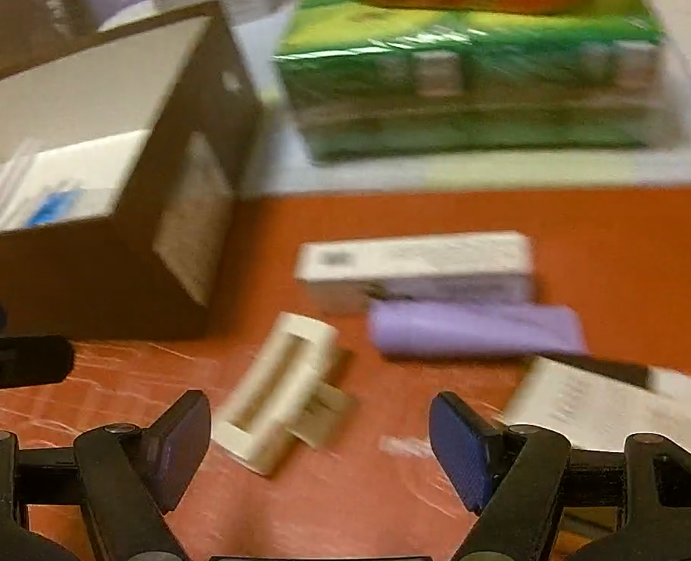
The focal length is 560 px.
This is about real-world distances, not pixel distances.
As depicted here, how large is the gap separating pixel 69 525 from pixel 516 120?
38.1cm

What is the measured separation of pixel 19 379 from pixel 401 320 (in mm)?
192

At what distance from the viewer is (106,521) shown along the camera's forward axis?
2.57 inches

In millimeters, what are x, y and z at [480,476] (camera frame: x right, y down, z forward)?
(25, 36, 97)

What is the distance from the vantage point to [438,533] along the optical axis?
0.249 m

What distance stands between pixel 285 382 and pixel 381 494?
0.077m

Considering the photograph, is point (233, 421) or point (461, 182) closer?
point (233, 421)

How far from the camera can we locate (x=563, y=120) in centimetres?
35.7

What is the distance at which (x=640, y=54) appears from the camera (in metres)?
0.302

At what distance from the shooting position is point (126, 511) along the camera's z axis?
0.068m

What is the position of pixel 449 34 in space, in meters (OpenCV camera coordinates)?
(0.068, -0.158, 0.337)

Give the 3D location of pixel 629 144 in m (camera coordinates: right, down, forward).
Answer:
(0.205, -0.096, 0.364)

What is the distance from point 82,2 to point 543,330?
6.342ft

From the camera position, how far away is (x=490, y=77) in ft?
1.120

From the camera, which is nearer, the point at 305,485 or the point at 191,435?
the point at 191,435

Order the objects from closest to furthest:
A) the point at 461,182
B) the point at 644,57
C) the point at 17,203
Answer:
the point at 644,57, the point at 461,182, the point at 17,203

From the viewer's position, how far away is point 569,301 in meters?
0.311

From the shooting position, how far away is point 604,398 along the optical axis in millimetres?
225

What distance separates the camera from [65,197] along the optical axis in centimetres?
48.8

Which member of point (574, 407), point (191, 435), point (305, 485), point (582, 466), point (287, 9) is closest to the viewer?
point (582, 466)

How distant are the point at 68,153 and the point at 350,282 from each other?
1.297ft

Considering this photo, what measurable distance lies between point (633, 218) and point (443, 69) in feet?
0.512

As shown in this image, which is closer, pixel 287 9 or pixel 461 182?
pixel 461 182
